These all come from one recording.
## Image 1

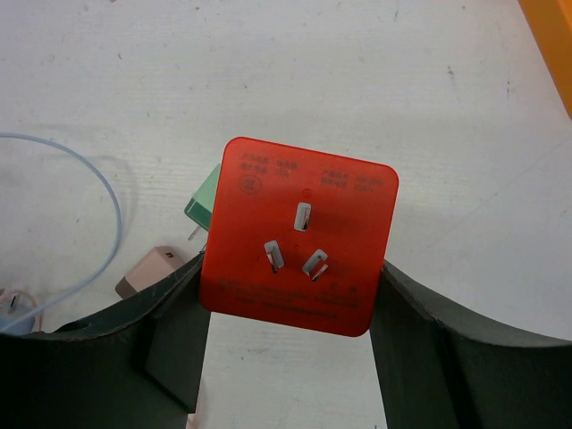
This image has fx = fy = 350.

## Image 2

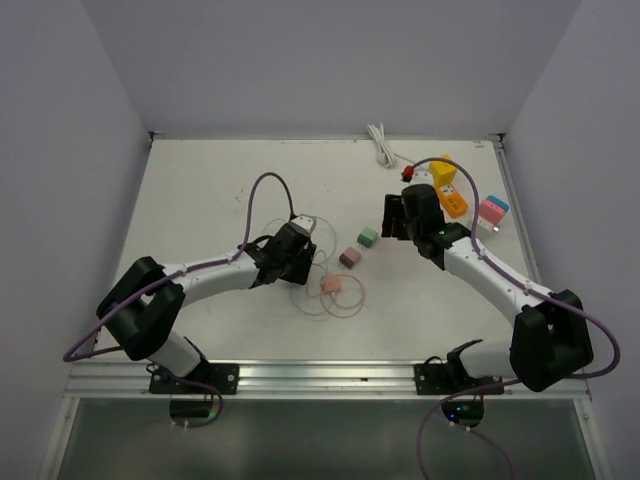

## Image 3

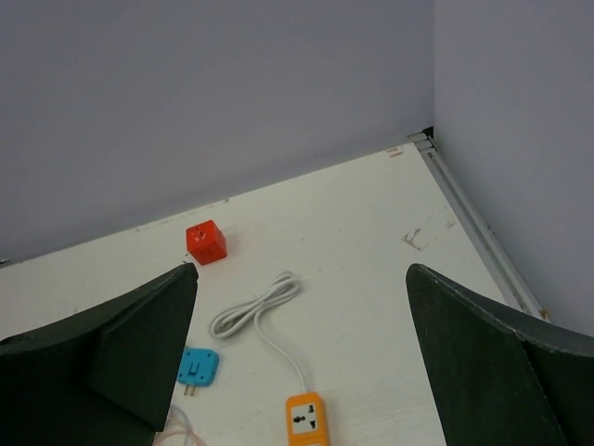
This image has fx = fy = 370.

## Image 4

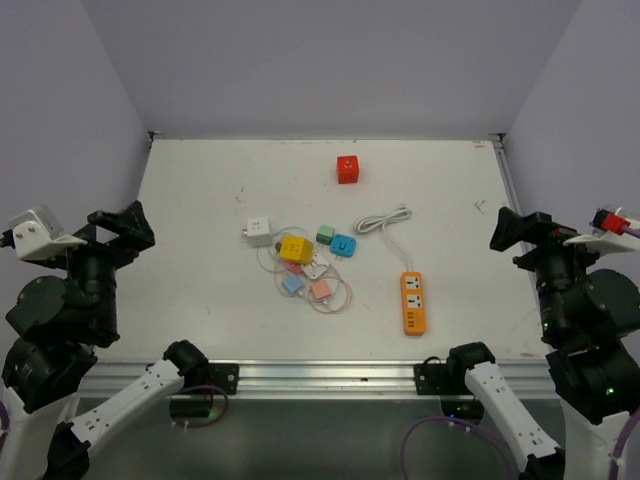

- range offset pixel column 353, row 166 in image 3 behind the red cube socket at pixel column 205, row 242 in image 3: 110 millimetres
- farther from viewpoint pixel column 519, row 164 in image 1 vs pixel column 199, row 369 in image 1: Pixel column 519, row 164 in image 1
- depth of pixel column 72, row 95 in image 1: 284 millimetres
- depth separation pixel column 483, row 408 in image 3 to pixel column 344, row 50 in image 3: 598 millimetres
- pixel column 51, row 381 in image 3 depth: 66 millimetres
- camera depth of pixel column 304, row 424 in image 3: 478 millimetres
